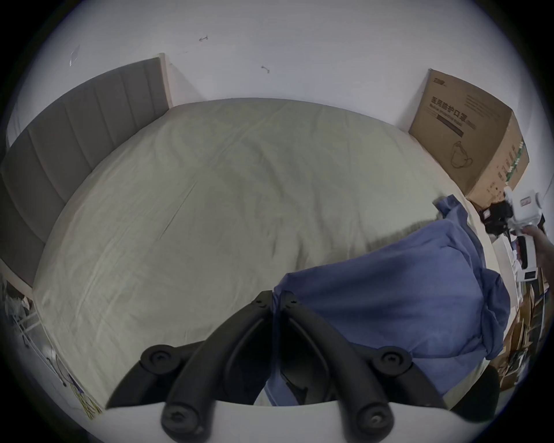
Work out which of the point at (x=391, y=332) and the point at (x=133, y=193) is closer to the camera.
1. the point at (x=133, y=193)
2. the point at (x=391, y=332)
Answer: 2. the point at (x=391, y=332)
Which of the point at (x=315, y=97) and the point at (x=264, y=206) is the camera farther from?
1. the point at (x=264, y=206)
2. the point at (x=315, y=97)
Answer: 2. the point at (x=315, y=97)
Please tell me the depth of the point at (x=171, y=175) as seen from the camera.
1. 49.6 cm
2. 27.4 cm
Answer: 2. 27.4 cm
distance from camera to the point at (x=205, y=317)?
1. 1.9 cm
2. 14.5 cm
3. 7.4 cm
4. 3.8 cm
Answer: 2. 14.5 cm
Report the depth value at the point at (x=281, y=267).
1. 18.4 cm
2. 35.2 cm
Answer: 1. 18.4 cm
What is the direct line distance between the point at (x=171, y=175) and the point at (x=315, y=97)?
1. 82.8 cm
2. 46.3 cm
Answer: 1. 82.8 cm
